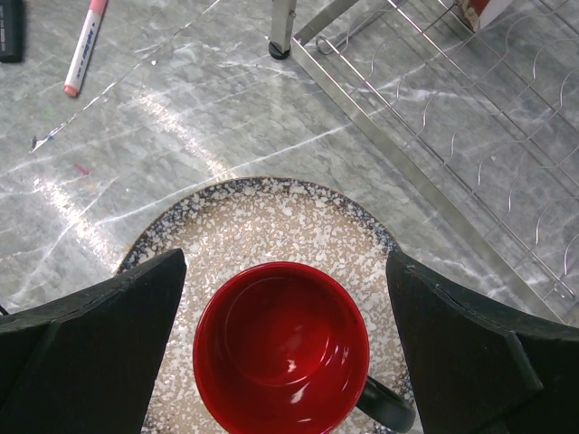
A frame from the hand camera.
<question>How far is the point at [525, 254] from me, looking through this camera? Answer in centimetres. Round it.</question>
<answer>35 centimetres</answer>
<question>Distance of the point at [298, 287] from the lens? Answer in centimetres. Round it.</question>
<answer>31 centimetres</answer>
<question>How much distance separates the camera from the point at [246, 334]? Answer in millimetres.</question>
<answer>298 millimetres</answer>
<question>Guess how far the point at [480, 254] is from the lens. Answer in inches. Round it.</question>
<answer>14 inches</answer>
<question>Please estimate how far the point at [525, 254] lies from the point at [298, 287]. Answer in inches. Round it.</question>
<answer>9 inches</answer>
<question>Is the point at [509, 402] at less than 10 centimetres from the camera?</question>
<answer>Yes</answer>
